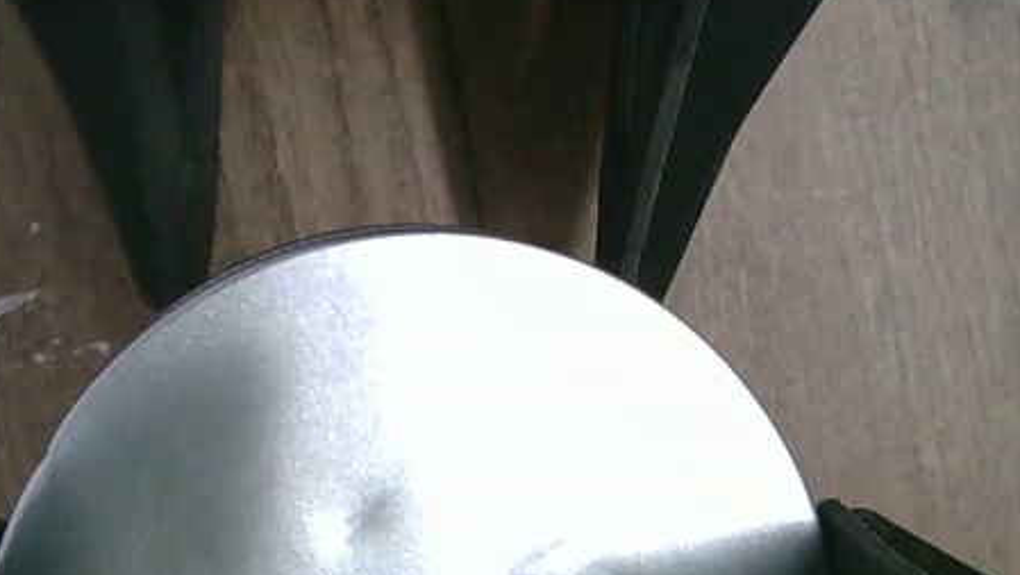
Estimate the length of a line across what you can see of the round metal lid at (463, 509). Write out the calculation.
Real size ~ 7.5 cm
Endpoints: (17, 509), (812, 509)
Apparent size = 812 - 17 = 795 px
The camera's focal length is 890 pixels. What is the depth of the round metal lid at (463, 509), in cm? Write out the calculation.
Distance from the camera = focal length * real size / apparent size = 890 * 7.5 / 795 = 8.4 cm
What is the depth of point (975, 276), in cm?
15.0
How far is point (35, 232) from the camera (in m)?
0.153
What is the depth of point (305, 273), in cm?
8.6
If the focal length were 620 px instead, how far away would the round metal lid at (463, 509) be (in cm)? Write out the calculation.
Distance from the camera = focal length * real size / apparent size = 620 * 7.5 / 795 = 5.8 cm
